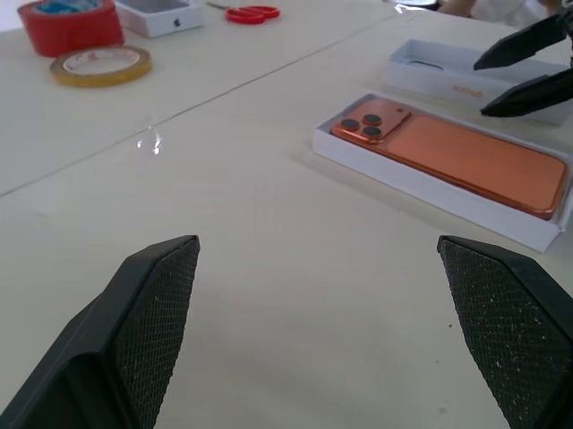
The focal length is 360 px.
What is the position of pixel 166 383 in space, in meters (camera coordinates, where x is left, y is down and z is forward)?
(0.026, 0.036, 0.076)

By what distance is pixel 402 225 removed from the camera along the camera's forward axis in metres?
0.230

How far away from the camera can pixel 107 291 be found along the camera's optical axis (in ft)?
0.218

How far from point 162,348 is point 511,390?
71mm

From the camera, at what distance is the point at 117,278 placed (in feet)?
0.230

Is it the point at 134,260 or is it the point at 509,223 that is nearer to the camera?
the point at 134,260

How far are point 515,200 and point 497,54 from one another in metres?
0.186

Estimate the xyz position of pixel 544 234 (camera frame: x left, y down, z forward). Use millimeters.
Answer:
(-156, 11, 211)

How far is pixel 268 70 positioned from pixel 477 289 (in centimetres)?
38.5

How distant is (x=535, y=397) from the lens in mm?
63

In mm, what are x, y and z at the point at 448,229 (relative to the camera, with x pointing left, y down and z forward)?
(-105, 9, 229)

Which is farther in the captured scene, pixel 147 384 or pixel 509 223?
pixel 509 223

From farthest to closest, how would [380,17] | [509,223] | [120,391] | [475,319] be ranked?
[380,17]
[509,223]
[475,319]
[120,391]

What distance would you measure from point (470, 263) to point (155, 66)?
433 mm

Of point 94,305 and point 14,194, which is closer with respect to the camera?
point 94,305

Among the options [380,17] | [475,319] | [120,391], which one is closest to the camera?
[120,391]

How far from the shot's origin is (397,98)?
1.213ft

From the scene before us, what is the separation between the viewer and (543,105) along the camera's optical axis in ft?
0.959

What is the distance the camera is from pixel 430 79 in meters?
0.373

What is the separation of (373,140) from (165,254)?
0.214m

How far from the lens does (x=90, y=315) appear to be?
0.061 m

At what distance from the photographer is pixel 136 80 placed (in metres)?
0.386
